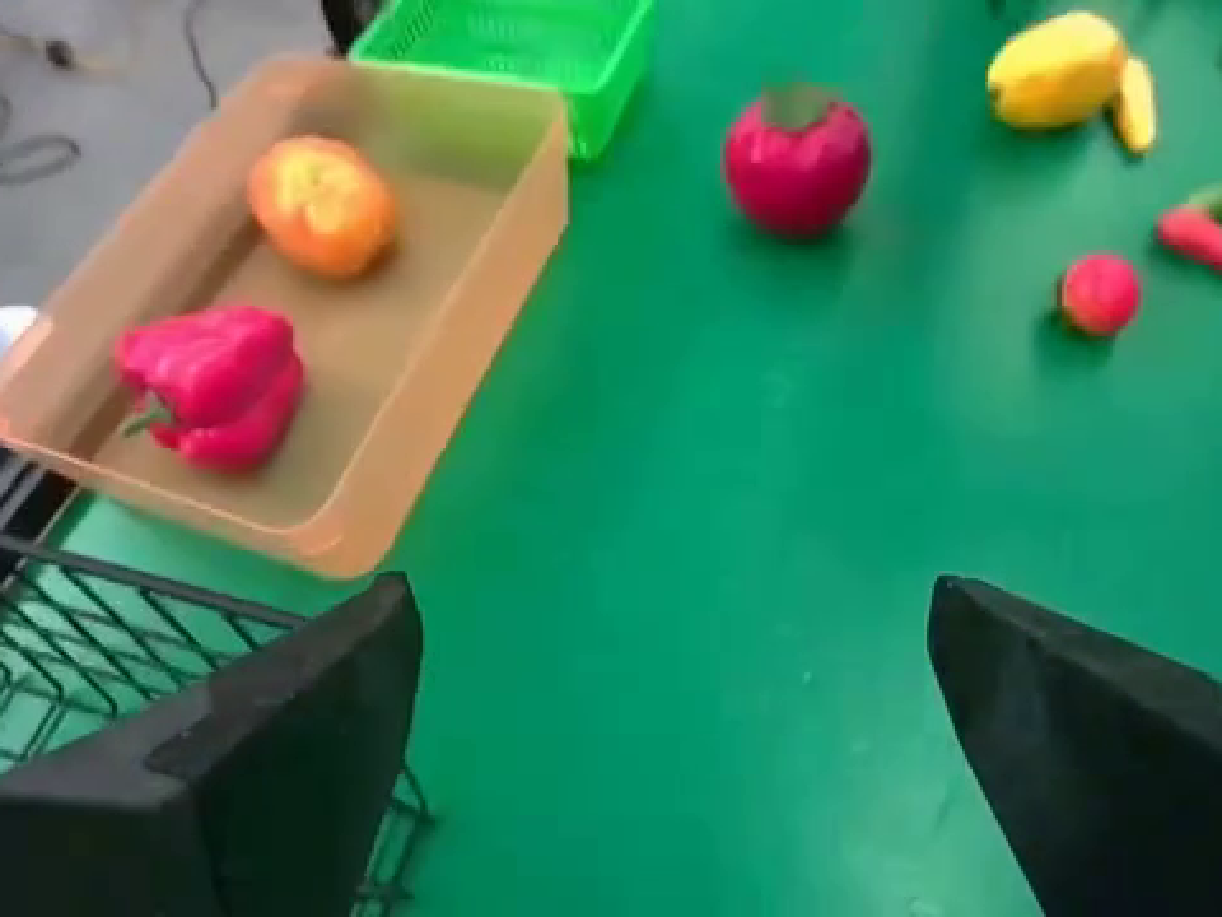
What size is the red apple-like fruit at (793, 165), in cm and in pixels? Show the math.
Real span ≈ 6.7 cm
Opposite edges: (744, 215), (852, 107)
Apparent span = √((852 − 744)² + (215 − 107)²) = 153 px
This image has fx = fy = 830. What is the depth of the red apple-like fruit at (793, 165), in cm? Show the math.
Distance from the camera = focal length × real span / apparent span = 830 × 6.7 / 153 = 36.3 cm
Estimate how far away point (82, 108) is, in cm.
206.5
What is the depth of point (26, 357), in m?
0.365
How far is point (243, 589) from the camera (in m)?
0.363
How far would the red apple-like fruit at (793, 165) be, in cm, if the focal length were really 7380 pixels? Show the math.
Distance from the camera = focal length × real span / apparent span = 7380 × 6.7 / 153 = 323.2 cm
